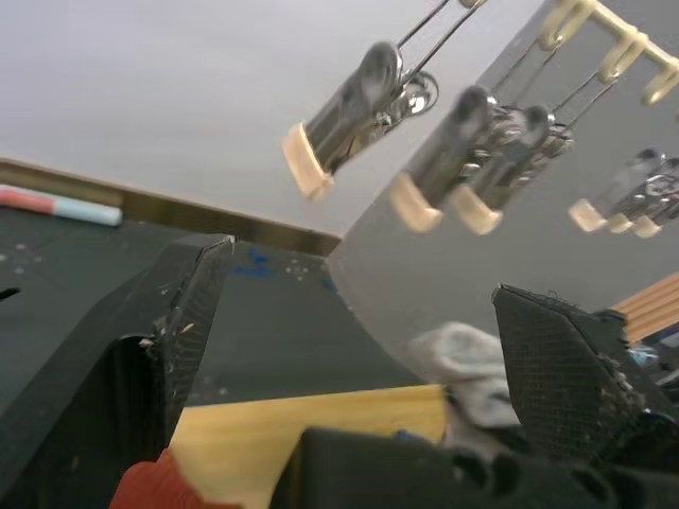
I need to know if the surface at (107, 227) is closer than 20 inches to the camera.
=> no
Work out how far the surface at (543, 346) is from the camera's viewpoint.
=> 8.3 centimeters
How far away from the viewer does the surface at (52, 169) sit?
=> 84.1 centimeters
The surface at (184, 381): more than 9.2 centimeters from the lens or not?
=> no
